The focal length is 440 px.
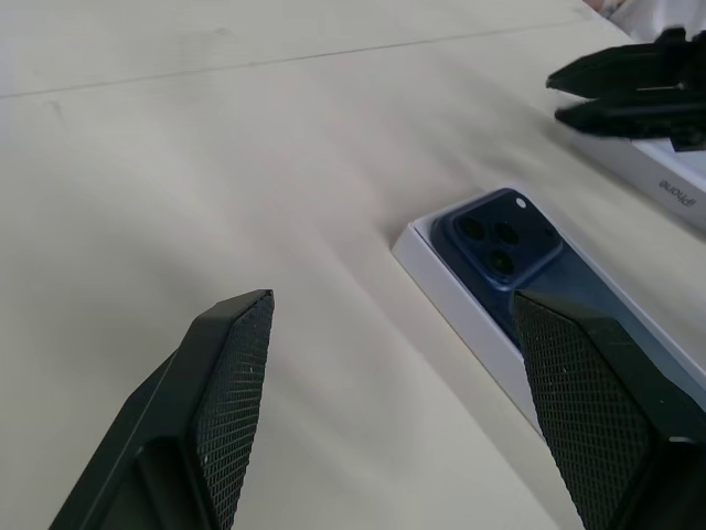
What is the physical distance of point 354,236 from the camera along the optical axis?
0.21 meters

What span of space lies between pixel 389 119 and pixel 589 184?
15.5 centimetres

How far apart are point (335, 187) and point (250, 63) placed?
10.6cm

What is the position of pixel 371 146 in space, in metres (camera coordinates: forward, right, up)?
(0.252, 0.011, 0.071)

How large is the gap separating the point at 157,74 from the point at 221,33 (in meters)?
0.06

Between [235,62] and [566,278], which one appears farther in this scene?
[235,62]

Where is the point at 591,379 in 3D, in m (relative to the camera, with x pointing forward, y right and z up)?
(0.070, 0.039, -0.018)

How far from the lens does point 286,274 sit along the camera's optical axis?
182mm

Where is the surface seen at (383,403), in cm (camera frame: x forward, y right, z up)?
(16.4, 1.2, -5.1)

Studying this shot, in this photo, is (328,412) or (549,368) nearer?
(549,368)

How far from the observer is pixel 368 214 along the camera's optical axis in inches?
8.65

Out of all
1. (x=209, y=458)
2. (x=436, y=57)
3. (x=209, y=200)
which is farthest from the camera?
(x=436, y=57)

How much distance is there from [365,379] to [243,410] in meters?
0.10

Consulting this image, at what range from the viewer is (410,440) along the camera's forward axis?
159 mm

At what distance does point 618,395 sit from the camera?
63 mm

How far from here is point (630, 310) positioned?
207mm

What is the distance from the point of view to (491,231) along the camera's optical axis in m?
0.20

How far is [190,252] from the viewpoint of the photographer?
0.564 ft

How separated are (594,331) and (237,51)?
26.5 centimetres

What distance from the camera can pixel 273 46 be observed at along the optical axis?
0.28m

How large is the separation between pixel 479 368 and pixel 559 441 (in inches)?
4.35

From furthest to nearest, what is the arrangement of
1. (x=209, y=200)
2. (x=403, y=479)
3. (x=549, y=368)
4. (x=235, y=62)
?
(x=235, y=62), (x=209, y=200), (x=403, y=479), (x=549, y=368)
